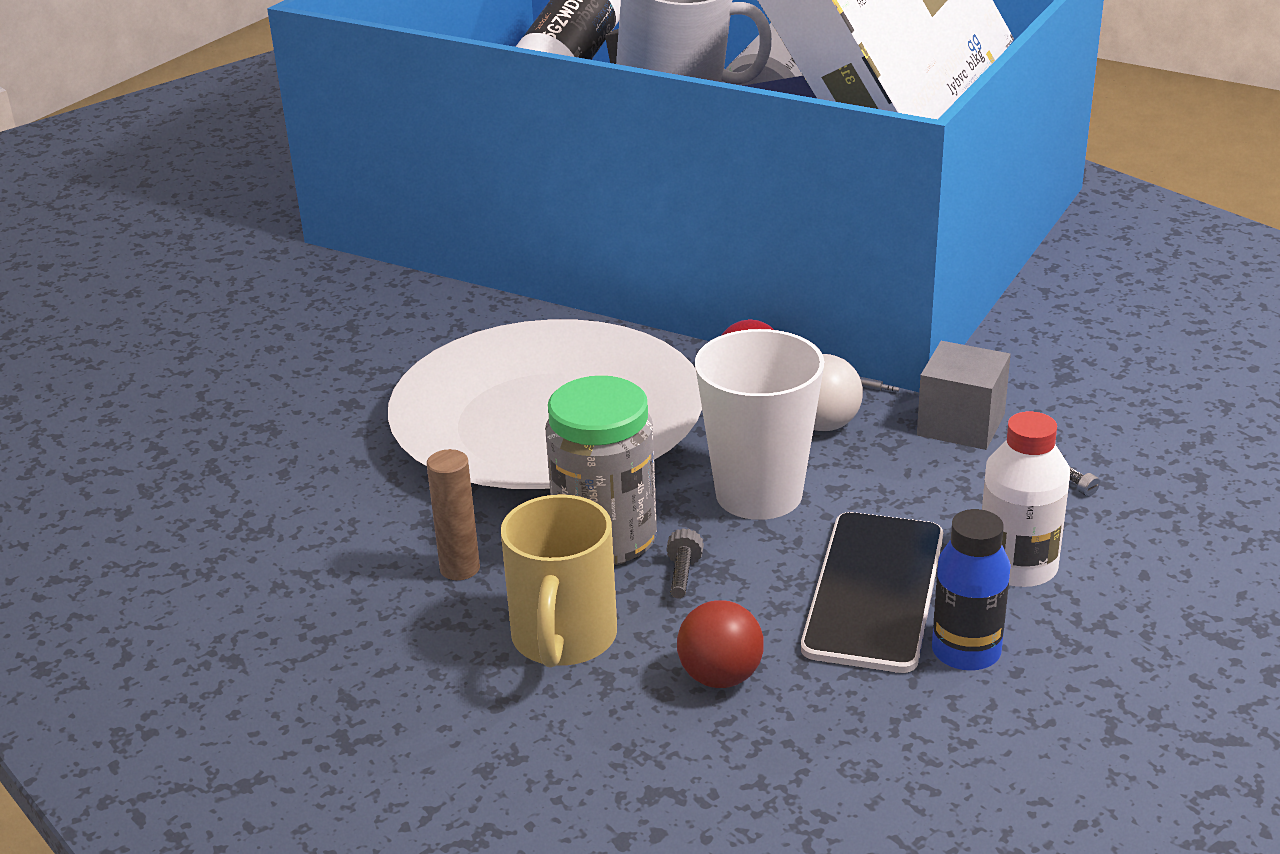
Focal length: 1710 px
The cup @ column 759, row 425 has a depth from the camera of 1.12m.
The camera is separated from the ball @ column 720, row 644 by 1.00m.
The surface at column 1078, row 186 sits 1.58m from the camera.
